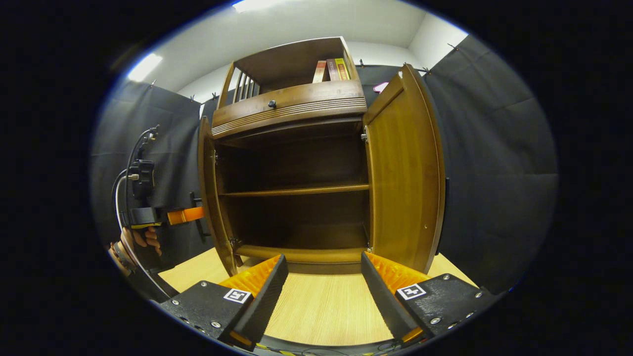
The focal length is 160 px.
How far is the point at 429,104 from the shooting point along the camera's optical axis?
13.5 cm

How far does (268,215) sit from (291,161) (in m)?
0.429

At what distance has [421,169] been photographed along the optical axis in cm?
18.0

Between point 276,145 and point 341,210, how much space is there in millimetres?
592

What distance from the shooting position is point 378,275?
9.5 cm

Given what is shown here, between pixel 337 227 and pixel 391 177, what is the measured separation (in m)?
0.647

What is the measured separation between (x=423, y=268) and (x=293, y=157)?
0.883m

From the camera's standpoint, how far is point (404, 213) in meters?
0.243

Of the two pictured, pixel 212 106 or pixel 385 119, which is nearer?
pixel 385 119

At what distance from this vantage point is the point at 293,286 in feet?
1.551

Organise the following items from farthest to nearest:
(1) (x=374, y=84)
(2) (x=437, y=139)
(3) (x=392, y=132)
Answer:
(1) (x=374, y=84) → (3) (x=392, y=132) → (2) (x=437, y=139)

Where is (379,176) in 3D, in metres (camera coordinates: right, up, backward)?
(0.160, 0.015, -0.389)

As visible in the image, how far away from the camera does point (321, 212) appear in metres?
0.940

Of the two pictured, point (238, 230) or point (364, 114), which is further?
point (238, 230)

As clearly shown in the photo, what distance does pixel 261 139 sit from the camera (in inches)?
26.29

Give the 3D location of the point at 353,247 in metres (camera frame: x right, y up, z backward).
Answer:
(0.151, -0.311, -0.599)

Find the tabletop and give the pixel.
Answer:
(321, 306)

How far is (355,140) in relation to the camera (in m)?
0.868
